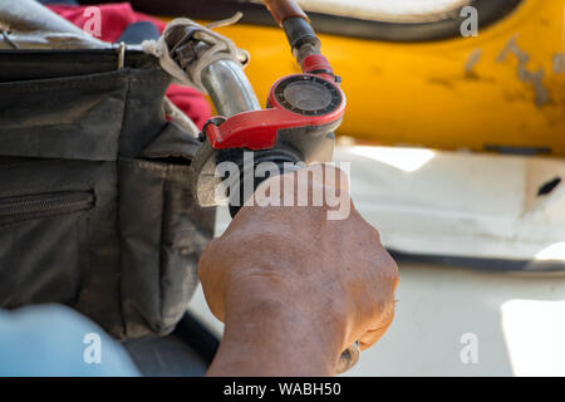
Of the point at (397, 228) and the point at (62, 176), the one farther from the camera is the point at (397, 228).
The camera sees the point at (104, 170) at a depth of 51 cm.
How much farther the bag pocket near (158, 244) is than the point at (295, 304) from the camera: 24 cm.
